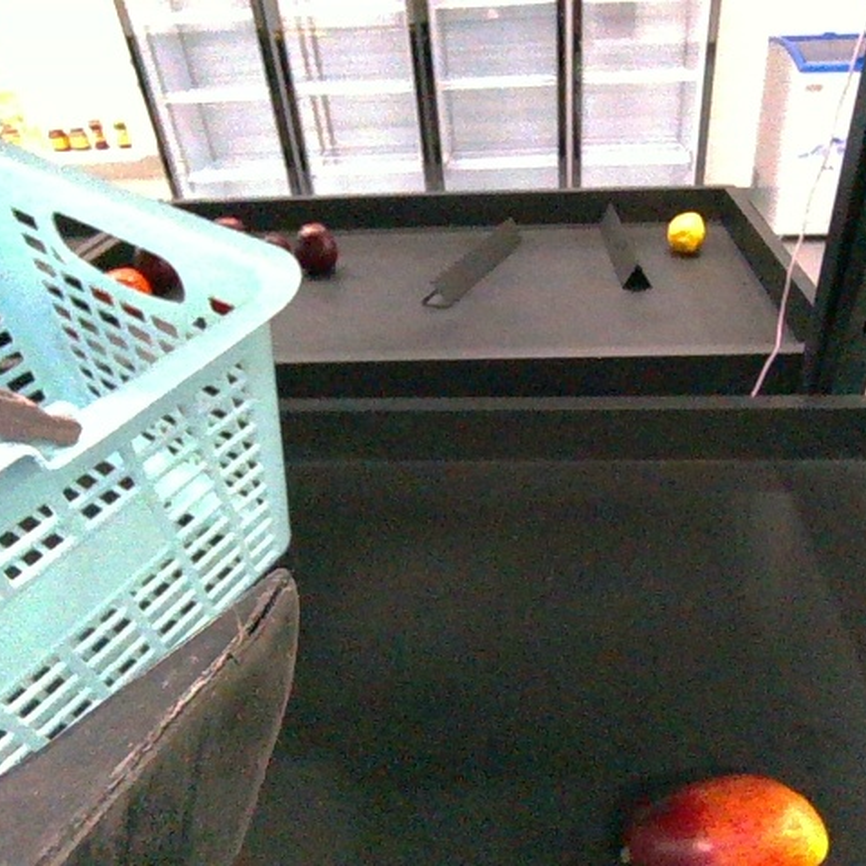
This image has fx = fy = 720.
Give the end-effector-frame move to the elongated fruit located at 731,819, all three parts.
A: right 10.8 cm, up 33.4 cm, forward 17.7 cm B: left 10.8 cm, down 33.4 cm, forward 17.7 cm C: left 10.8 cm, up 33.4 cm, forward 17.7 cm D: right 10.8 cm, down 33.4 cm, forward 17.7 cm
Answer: D
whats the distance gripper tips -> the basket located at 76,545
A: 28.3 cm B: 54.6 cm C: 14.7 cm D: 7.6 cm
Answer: A
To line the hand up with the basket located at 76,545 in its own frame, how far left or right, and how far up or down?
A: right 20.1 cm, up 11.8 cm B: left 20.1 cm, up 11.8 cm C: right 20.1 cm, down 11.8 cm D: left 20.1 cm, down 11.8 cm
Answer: D
